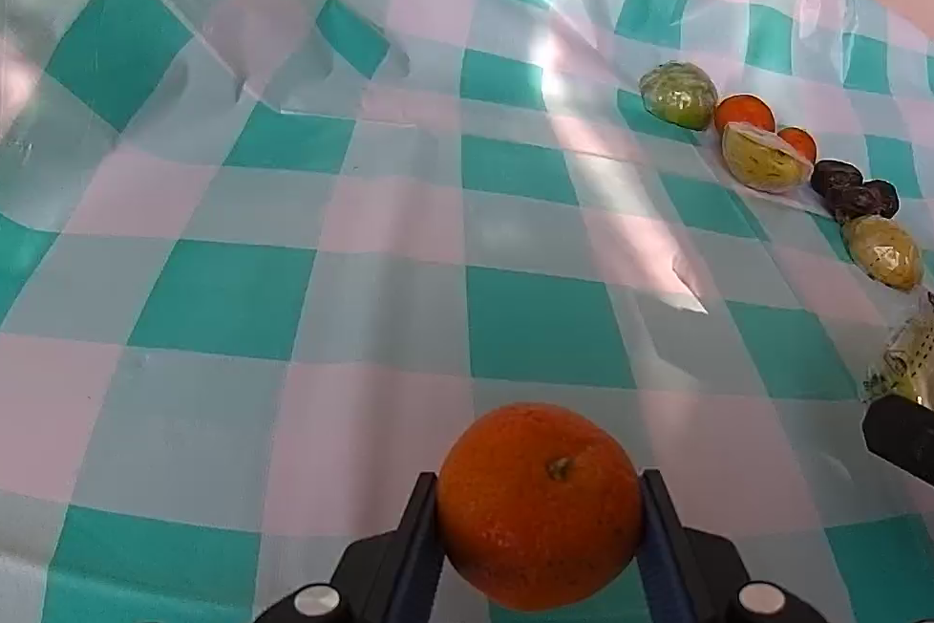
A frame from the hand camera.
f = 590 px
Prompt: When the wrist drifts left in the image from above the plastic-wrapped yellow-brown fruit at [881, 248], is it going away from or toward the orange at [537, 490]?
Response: toward

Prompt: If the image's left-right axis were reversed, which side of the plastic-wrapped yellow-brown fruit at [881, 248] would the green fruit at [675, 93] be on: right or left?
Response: right

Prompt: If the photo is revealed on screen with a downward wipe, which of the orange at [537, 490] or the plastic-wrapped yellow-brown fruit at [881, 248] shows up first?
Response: the plastic-wrapped yellow-brown fruit

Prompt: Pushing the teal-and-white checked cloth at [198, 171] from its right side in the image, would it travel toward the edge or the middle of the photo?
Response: the edge

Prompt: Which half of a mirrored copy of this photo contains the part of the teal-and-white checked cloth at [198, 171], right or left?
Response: right

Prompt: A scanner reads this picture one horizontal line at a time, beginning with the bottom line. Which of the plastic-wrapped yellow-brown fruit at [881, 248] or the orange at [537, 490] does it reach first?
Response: the orange

